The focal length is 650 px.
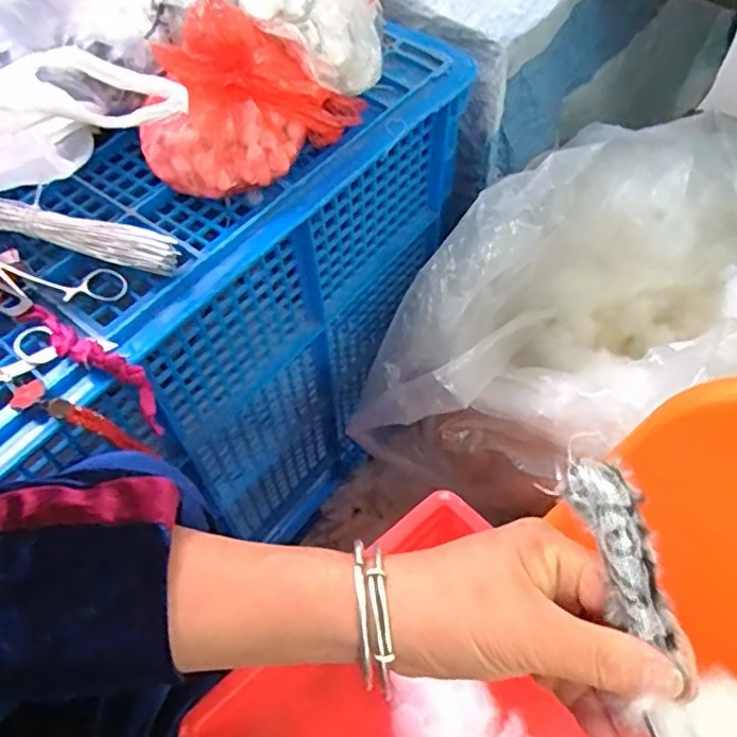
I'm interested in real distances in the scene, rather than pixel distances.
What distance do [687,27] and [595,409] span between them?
69.4 centimetres

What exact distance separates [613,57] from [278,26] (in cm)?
49.9

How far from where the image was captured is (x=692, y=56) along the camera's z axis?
1060 millimetres

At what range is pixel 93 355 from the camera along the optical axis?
0.41 meters

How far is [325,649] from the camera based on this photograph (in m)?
0.29

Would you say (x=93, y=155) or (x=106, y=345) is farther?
(x=93, y=155)

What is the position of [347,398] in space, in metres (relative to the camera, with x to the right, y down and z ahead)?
(-0.026, 0.037, 0.798)

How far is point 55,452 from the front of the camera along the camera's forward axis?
44.5 centimetres

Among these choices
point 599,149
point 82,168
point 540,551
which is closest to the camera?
point 540,551

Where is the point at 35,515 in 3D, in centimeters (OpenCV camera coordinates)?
(-15.7, 6.9, 30.5)

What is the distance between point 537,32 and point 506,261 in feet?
0.76

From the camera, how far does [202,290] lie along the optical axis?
18.36 inches

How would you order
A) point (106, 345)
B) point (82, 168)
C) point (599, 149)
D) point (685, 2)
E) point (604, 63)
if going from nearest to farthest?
1. point (106, 345)
2. point (82, 168)
3. point (599, 149)
4. point (604, 63)
5. point (685, 2)

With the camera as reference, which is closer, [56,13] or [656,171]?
[56,13]

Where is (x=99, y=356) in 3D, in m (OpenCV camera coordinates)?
(-0.171, -0.008, 0.412)

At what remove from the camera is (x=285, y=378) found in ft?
2.09

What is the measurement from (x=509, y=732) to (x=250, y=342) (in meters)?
0.35

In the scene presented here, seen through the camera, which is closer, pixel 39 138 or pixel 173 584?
pixel 173 584

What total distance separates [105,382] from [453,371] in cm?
30.3

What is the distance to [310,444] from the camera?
2.611 ft

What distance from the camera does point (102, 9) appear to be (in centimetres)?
45.7

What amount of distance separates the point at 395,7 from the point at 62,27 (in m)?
0.33

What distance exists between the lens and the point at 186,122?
1.525 feet
